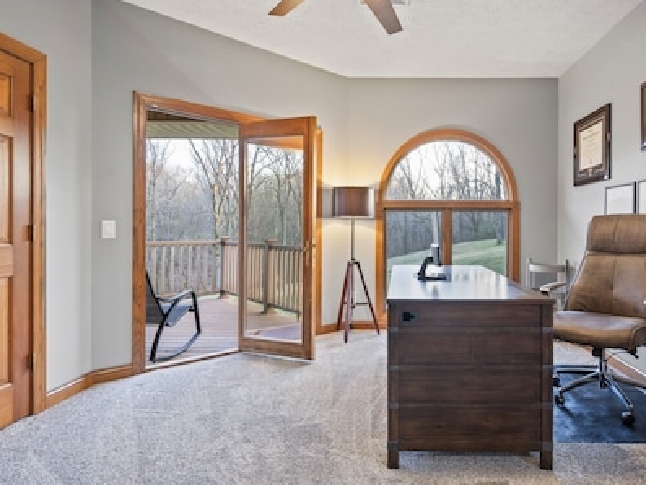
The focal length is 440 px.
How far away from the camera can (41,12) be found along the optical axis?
2.96 metres

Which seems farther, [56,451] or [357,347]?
[357,347]

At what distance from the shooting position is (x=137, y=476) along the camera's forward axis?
2.19 meters

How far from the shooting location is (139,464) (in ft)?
7.51

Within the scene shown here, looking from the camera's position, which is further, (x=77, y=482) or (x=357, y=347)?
(x=357, y=347)

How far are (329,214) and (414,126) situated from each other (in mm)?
1342

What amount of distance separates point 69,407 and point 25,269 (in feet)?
2.91

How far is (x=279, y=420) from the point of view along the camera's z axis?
2663mm

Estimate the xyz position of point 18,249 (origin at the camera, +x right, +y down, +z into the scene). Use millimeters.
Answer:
(-1714, 35, 2888)

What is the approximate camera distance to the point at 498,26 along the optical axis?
130 inches

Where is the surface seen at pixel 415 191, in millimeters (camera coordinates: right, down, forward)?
(1067, -578, 4746)

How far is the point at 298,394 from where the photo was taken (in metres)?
3.04

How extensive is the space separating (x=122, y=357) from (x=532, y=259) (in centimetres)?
388

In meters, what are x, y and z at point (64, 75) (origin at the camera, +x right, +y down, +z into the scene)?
(-1.63, -1.09, 3.15)

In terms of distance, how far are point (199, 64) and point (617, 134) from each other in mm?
3500

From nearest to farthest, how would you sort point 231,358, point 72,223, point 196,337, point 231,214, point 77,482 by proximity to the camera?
1. point 77,482
2. point 72,223
3. point 231,358
4. point 196,337
5. point 231,214

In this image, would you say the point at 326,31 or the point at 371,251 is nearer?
the point at 326,31

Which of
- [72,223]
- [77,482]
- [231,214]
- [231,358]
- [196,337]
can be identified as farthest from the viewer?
[231,214]

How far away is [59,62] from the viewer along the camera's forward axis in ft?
10.2

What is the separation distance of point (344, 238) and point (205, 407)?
7.65 ft

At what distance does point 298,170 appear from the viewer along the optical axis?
3.96m

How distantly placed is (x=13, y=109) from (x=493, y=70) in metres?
3.94

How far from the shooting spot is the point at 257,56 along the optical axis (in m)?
4.14
